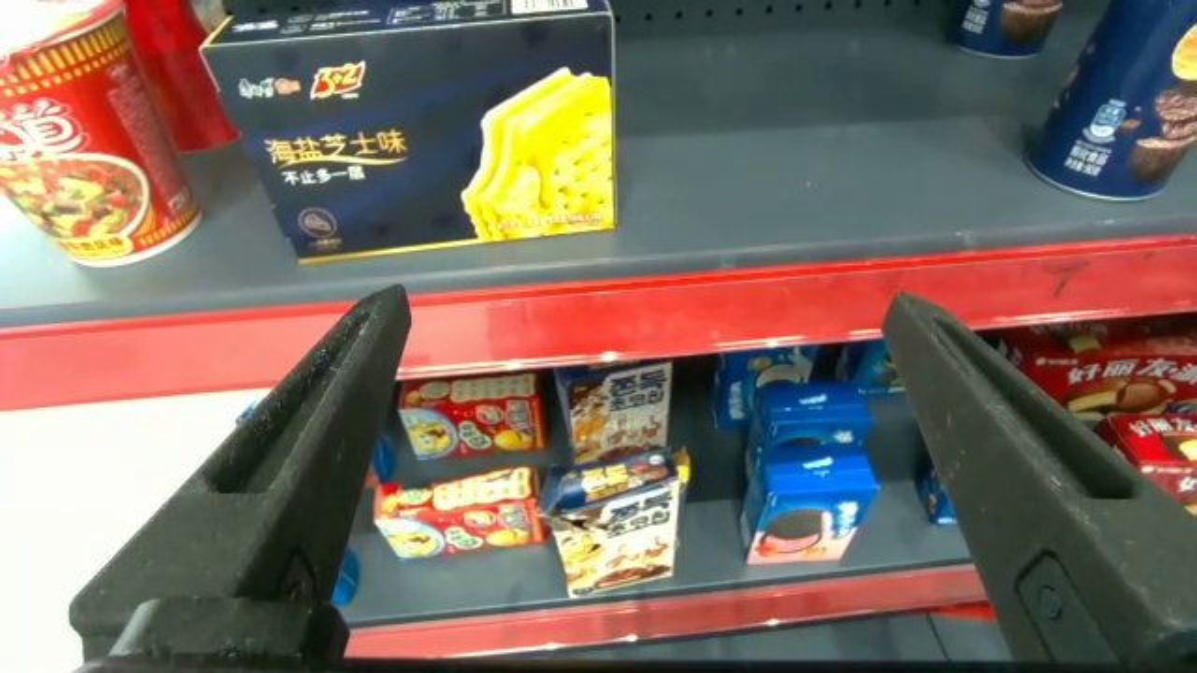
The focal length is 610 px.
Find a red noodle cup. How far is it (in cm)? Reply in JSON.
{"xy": [94, 184], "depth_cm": 27.6}
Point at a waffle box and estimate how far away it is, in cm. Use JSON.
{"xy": [421, 113], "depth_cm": 25.4}
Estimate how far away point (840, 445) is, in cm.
54.4
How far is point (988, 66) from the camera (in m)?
0.433
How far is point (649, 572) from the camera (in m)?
0.581
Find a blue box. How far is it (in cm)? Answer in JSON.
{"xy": [750, 371], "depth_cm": 64.9}
